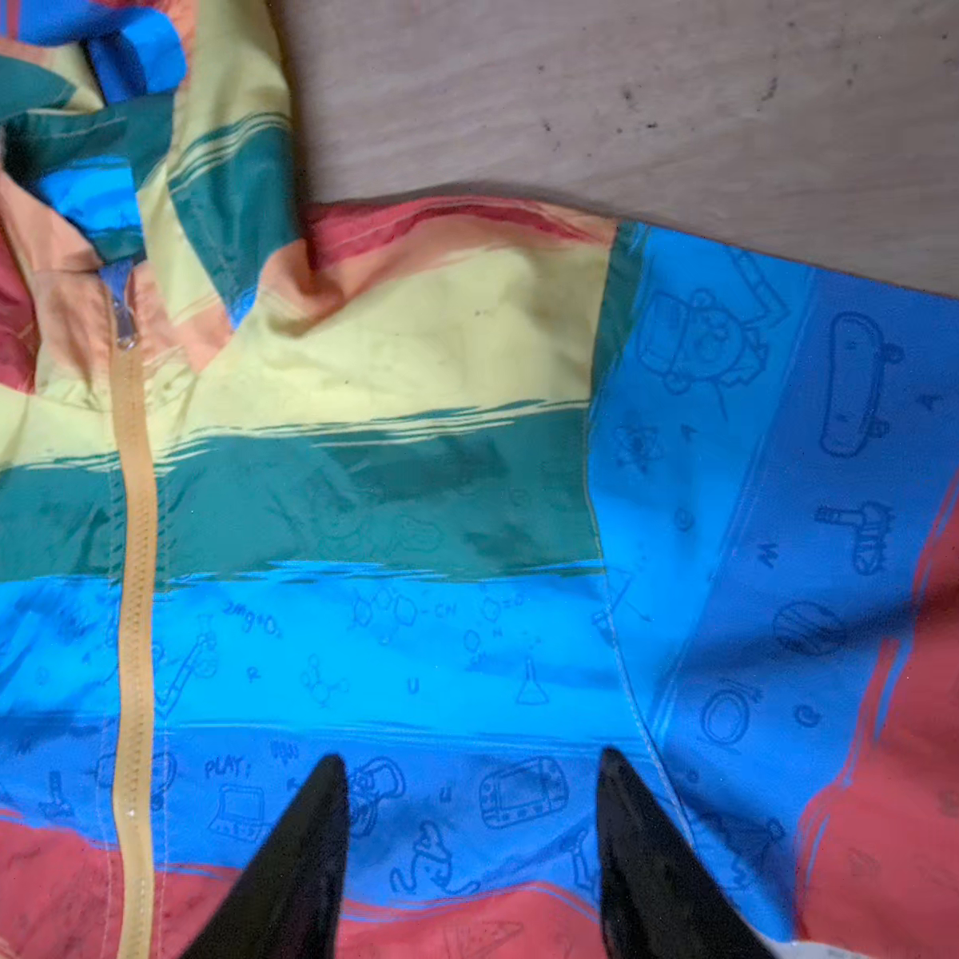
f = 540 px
Sideways and up-down adjustment to point the claw at the zipper teeth at x=129, y=421?
Answer:
Left by 14.7 cm, up by 0.0 cm
how far forward must the claw go to be level with the zipper teeth at x=129, y=421
Answer:
16.4 cm
